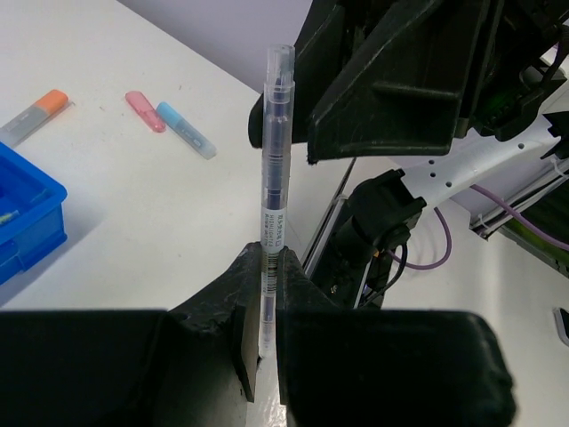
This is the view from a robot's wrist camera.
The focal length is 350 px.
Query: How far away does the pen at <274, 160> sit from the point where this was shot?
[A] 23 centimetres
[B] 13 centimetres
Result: B
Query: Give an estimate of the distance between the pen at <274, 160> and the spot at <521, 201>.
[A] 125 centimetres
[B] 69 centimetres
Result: B
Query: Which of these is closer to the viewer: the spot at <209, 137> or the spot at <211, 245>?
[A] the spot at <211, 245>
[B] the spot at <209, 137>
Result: A
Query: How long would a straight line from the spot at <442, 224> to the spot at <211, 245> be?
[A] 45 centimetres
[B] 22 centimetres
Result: A
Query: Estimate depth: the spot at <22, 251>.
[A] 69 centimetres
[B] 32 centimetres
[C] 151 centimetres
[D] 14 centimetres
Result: B
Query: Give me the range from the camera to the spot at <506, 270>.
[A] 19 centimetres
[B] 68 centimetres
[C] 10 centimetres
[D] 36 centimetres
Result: B
